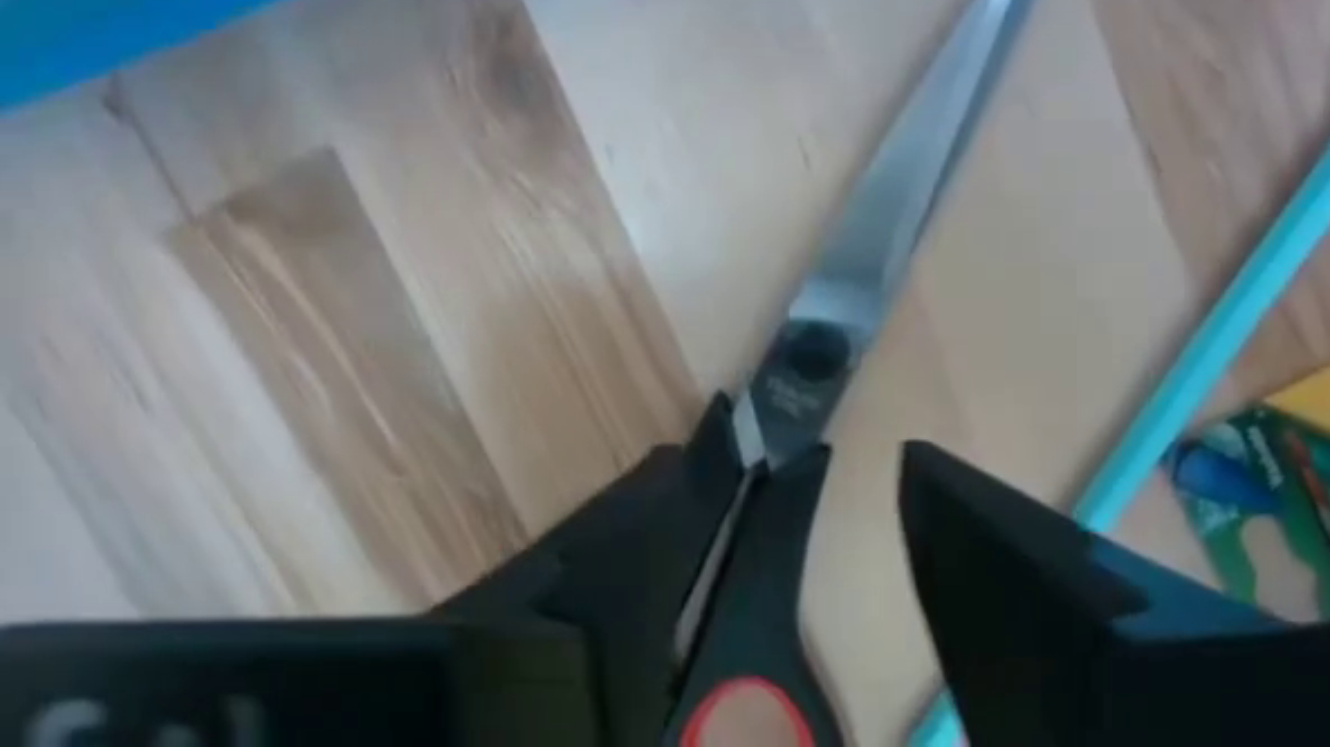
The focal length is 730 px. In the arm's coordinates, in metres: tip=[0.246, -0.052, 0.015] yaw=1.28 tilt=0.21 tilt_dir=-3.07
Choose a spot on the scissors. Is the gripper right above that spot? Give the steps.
Scissors: at (813, 366)
Spot straight below the gripper: (791, 433)
Error right in the image ≈ 0.004 m
Error up in the image ≈ 0.013 m
Image right, in the arm's axes = (cos(yaw), sin(yaw)) = (cos(1.28), sin(1.28)) = (0.287, 0.958)
Image up, in the arm's axes = (-sin(yaw), cos(yaw)) = (-0.958, 0.287)
Move = error right × image right + error up × image up = 0.004 × (0.287, 0.958) + 0.013 × (-0.958, 0.287) = (-0.011, 0.008) m
New position = tip + move = (0.246, -0.052) + (-0.011, 0.008) = (0.235, -0.044) m
Distance to move = √((-0.011)² + 0.008²) = 0.014 m
Lined up (within 0.02 m)? 0.014 < 0.02, so yes
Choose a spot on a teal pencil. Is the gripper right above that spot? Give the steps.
Teal pencil: at (1250, 297)
Spot straight below the gripper: (791, 433)
Error right in the image ≈ 0.079 m
Error up in the image ≈ 0.025 m
Image right, in the arm's axes = (cos(yaw), sin(yaw)) = (cos(1.28), sin(1.28)) = (0.287, 0.958)
Image up, in the arm's axes = (-sin(yaw), cos(yaw)) = (-0.958, 0.287)
Move = error right × image right + error up × image up = 0.079 × (0.287, 0.958) + 0.025 × (-0.958, 0.287) = (-0.001, 0.083) m
New position = tip + move = (0.246, -0.052) + (-0.001, 0.083) = (0.245, 0.031) m
Distance to move = √((-0.001)² + 0.083²) = 0.083 m
Lined up (within 0.02 m)? 0.083 ≥ 0.02, so no
